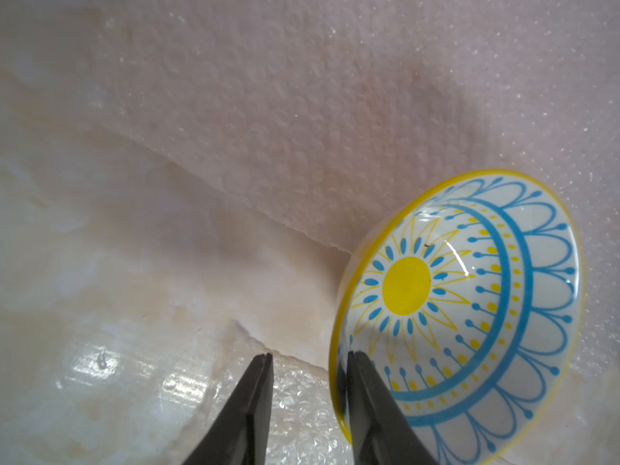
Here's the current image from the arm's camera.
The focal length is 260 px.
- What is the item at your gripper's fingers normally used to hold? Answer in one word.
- Food
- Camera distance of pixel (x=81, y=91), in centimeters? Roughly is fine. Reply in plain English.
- Roughly 10 cm.
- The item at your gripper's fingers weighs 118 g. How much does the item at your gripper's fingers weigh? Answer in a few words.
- 118 g
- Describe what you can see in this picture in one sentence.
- A white bowl with a blue and yellow pattern is tilted up beside two dark gripper fingers, above a shiny, pale surface partly covered by whitish, textured sheets.
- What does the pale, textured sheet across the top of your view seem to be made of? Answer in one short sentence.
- It seems to be made of thin plastic packing foam.
